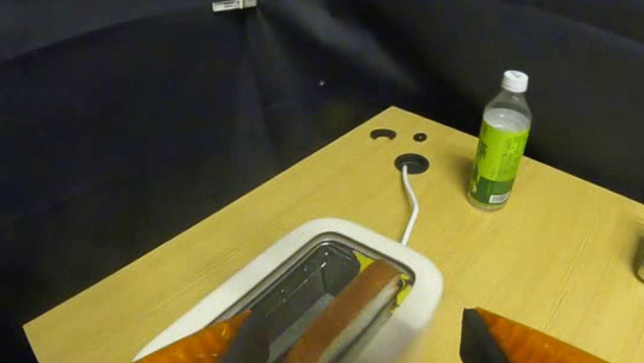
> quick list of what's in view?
toaster, bread slice, bottle, table, dark curtain, orange gripper fingers
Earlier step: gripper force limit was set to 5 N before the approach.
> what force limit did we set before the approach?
The gripper force limit was set to 5 N.
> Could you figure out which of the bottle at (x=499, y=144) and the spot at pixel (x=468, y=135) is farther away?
spot at pixel (x=468, y=135)
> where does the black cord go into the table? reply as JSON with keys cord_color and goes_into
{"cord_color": "white, not black", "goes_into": "a round black-rimmed hole in the table"}
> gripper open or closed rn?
open, fingers apart
